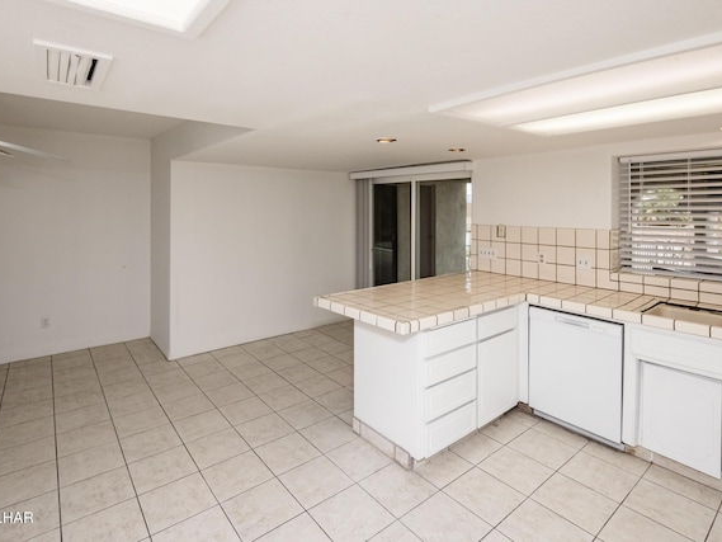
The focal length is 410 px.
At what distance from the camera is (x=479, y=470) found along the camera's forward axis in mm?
2381

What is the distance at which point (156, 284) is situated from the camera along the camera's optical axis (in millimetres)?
4553

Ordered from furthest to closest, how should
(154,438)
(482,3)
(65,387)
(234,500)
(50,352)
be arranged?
1. (50,352)
2. (65,387)
3. (154,438)
4. (234,500)
5. (482,3)

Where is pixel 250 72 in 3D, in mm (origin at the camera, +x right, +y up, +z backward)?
(-431, 770, -1585)

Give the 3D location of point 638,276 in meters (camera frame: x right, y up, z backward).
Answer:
(1.96, -0.04, -2.97)

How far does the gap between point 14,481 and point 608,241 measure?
160 inches

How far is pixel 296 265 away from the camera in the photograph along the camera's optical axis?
5036 millimetres

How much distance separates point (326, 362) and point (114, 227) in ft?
9.24

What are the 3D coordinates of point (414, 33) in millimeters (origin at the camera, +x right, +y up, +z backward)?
(160, 721, -1253)

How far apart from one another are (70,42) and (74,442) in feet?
8.15

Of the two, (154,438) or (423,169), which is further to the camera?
(423,169)

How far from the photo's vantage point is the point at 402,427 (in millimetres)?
2421

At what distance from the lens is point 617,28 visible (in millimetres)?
1224

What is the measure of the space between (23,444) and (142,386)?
0.97m

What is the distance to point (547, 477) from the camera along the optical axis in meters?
2.31

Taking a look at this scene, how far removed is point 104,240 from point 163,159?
1168mm

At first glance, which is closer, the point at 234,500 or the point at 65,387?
the point at 234,500

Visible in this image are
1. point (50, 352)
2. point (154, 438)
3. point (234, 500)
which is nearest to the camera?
point (234, 500)

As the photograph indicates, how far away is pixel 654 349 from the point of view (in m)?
2.33

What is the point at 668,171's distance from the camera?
9.55 ft

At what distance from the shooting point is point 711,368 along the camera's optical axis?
214 centimetres

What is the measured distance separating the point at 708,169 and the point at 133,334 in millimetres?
5505

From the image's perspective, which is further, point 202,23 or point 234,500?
point 234,500
